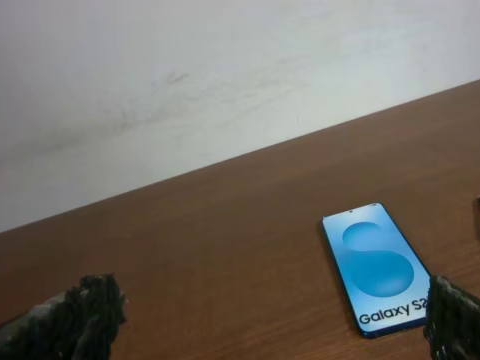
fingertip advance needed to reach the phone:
6.2 inches.
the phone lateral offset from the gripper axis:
Right by 3.8 inches.
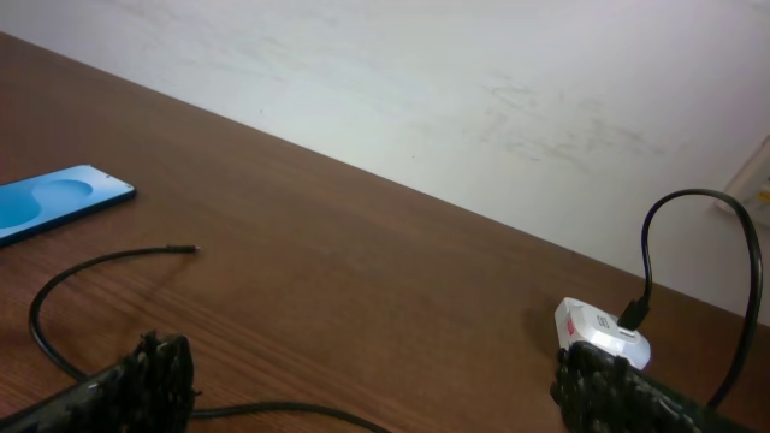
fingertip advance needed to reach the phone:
10.2 inches.
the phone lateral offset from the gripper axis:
Left by 12.2 inches.
